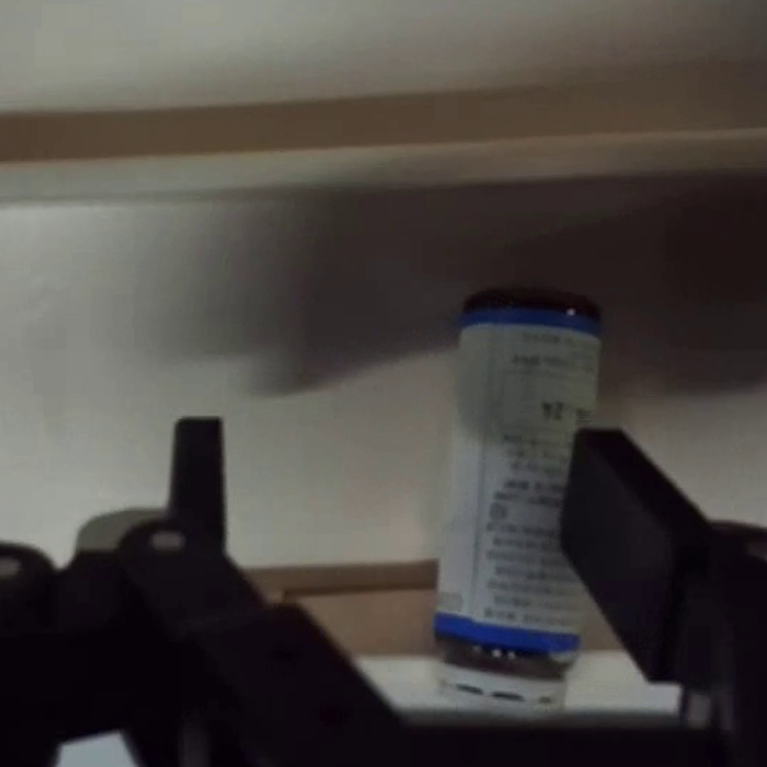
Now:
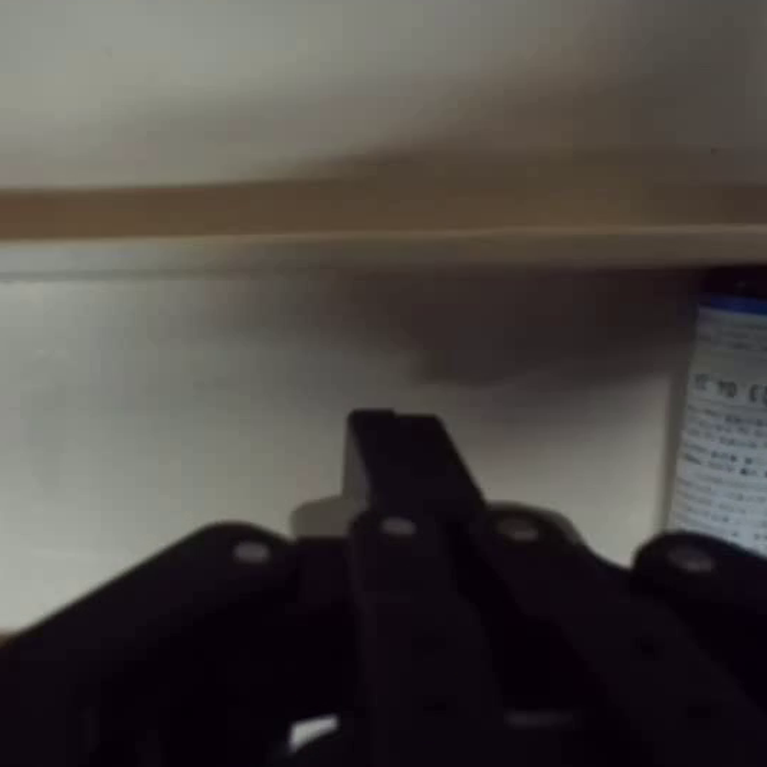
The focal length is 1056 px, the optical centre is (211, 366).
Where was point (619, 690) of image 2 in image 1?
on the gripper
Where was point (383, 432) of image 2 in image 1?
on the gripper
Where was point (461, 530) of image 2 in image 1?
on the gripper
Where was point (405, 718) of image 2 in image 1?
on the gripper
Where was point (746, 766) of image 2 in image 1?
on the gripper
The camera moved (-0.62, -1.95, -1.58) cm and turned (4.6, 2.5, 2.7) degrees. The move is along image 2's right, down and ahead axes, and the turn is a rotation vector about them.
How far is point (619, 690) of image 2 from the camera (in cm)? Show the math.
Match in image 1: it moves with the camera, so can't triangulate
Depth: about 9.1 cm
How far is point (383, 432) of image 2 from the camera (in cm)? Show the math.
Match in image 1: it moves with the camera, so can't triangulate
Depth: about 15.8 cm
